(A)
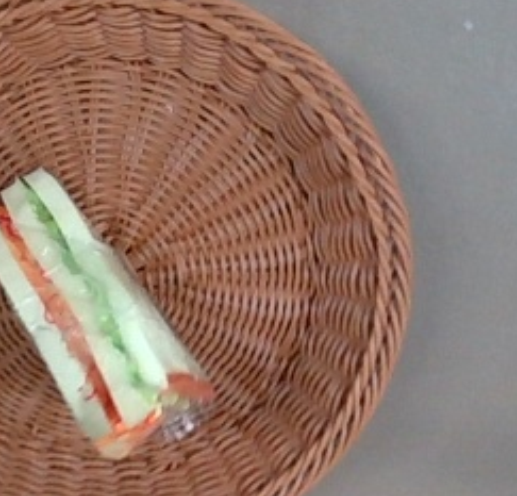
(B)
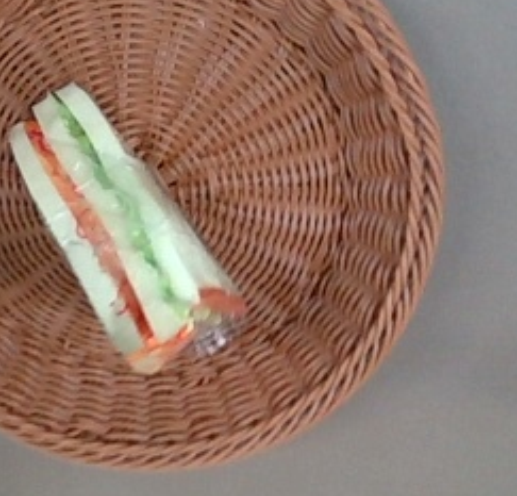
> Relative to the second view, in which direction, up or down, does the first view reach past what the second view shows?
up
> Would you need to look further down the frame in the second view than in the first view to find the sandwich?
no
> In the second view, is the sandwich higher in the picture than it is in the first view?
yes
